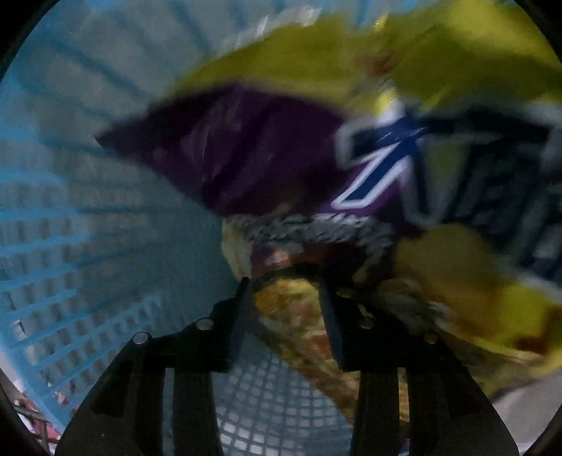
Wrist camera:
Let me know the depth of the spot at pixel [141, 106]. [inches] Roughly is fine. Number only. 4
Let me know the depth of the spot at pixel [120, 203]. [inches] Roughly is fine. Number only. 4
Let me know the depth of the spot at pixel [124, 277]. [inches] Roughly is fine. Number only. 4
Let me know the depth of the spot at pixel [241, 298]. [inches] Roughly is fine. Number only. 4
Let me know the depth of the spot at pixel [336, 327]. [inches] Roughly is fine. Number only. 3
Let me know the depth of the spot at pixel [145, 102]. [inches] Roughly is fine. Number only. 4
